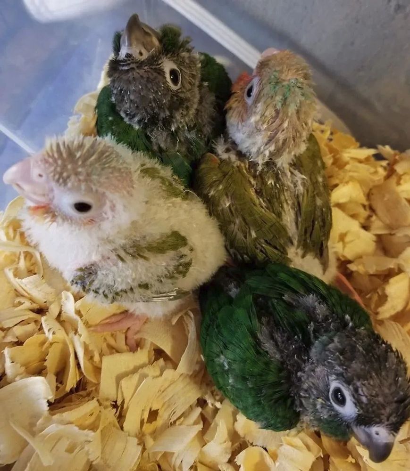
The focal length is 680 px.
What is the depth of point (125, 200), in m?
0.248
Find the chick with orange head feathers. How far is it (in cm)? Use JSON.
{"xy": [272, 170], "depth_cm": 29.7}
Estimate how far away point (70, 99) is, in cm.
36.4
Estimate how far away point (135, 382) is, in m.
0.302
